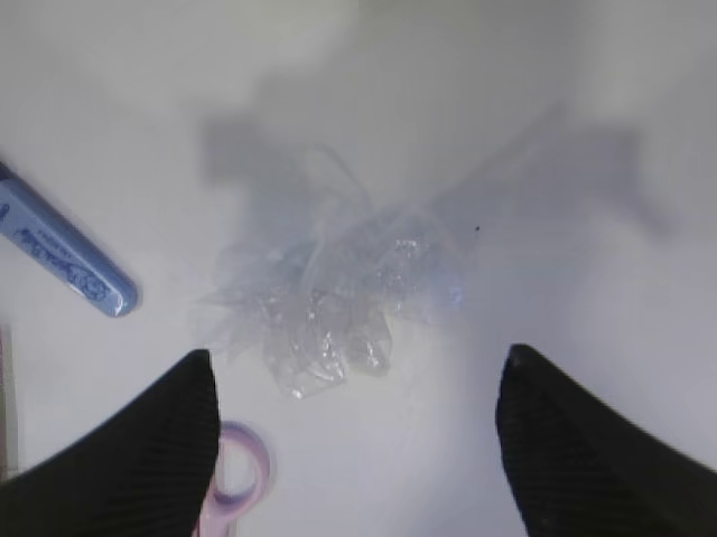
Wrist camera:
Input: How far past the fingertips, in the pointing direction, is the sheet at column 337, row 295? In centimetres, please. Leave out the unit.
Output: 8.5
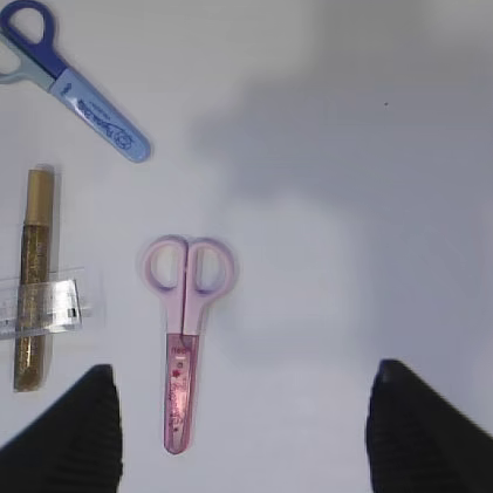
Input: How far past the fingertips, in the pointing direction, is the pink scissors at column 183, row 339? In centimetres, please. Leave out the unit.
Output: 18.0
